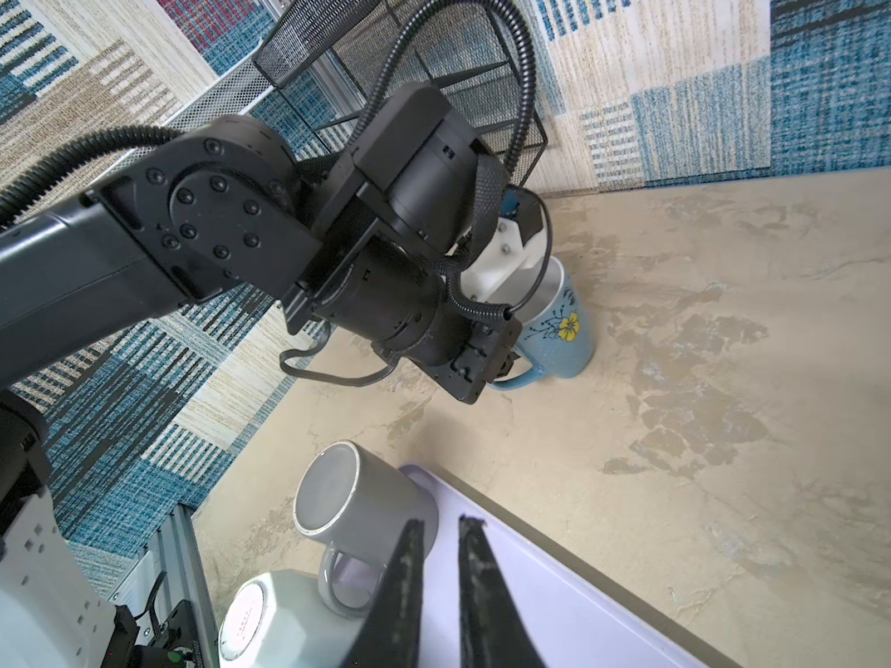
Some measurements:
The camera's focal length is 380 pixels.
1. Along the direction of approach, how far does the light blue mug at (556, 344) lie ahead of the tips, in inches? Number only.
9.3
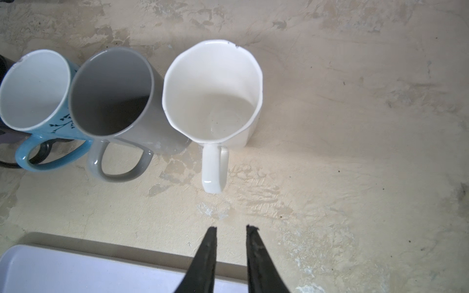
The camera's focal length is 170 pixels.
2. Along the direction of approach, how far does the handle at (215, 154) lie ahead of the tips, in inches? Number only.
2.2
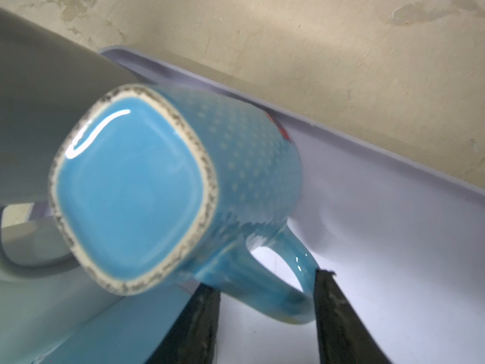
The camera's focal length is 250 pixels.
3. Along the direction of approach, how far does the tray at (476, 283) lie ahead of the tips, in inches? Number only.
1.2
